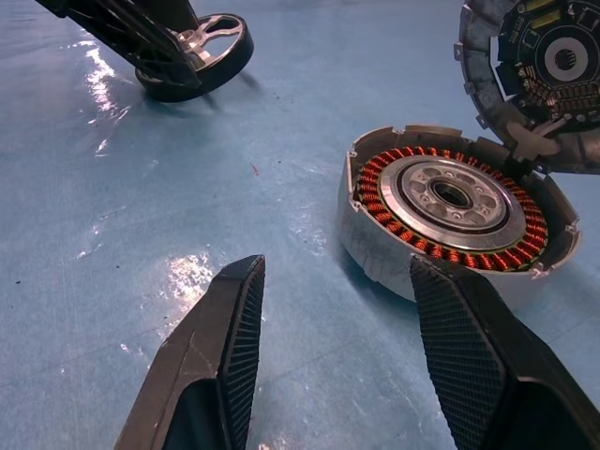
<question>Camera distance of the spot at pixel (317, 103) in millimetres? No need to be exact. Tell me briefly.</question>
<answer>About 270 millimeters from the camera.</answer>
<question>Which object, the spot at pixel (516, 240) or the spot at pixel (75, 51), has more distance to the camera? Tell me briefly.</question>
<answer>The spot at pixel (75, 51), I'd say.</answer>
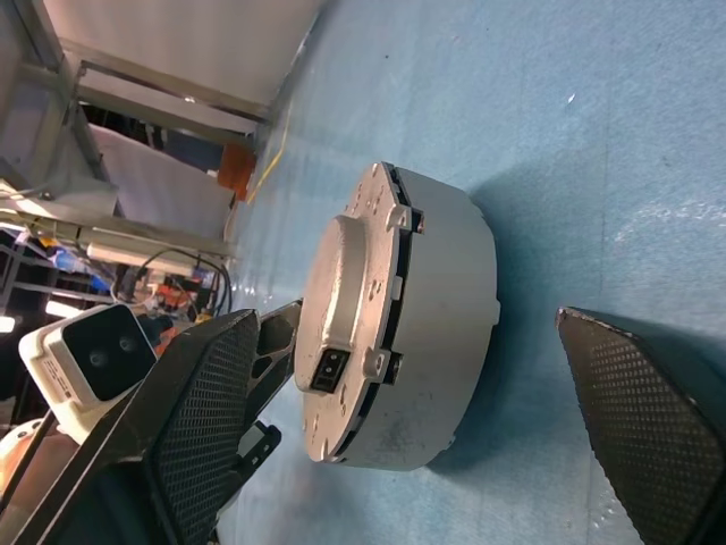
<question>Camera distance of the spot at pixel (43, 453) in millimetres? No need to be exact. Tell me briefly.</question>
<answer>About 194 millimeters from the camera.</answer>
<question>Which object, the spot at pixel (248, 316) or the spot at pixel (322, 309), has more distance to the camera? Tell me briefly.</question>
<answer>The spot at pixel (322, 309), I'd say.</answer>
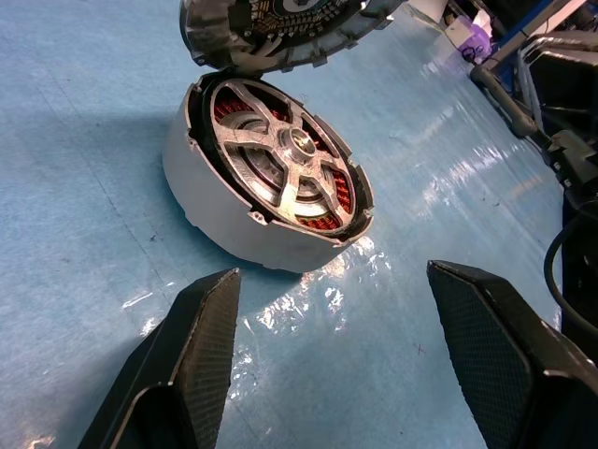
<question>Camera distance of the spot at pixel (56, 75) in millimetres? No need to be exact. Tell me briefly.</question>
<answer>About 144 millimeters from the camera.</answer>
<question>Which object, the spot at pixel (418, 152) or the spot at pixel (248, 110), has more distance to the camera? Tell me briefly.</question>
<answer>The spot at pixel (418, 152), I'd say.</answer>
